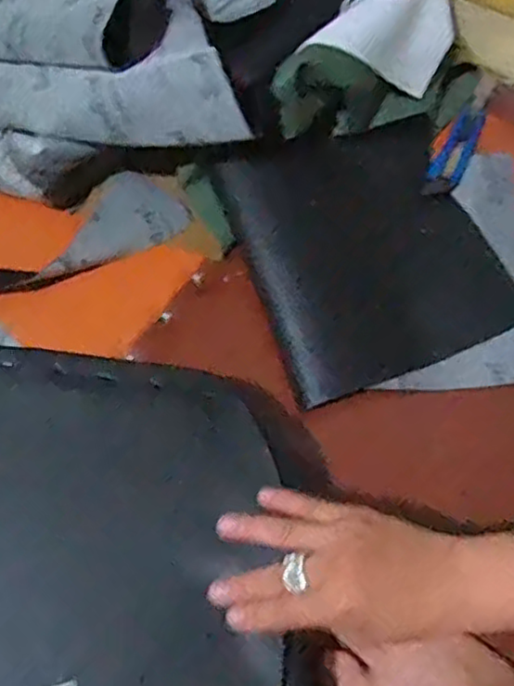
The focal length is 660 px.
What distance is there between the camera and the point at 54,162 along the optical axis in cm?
60.3

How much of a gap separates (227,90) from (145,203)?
6.67 inches

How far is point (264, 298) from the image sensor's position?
26.37 inches

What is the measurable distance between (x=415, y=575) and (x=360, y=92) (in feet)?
1.581

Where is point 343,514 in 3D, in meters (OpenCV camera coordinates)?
(0.059, 0.121, 0.465)

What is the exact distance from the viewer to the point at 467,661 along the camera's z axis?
0.520 metres

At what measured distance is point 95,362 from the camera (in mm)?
532

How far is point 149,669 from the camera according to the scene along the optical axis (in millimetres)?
441

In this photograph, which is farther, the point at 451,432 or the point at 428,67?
the point at 428,67

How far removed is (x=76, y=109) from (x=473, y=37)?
45.7 centimetres

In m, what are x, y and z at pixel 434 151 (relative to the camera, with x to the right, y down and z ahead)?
(0.184, -0.201, 0.728)

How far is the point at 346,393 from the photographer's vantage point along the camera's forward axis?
0.634 meters

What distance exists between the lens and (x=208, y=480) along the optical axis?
1.635ft

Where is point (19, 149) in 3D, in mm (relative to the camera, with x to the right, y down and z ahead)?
(-224, -181, 605)

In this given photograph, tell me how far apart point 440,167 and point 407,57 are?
4.58 inches

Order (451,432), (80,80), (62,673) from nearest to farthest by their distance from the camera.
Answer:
(62,673) → (80,80) → (451,432)

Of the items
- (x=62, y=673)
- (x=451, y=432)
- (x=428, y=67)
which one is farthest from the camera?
(x=428, y=67)

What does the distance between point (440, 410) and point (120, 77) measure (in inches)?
16.46

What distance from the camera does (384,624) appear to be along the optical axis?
42.5 cm

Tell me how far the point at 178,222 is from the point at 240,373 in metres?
0.173

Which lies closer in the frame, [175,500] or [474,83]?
[175,500]

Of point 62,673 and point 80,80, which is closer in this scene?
point 62,673

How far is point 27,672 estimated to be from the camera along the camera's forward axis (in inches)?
16.84
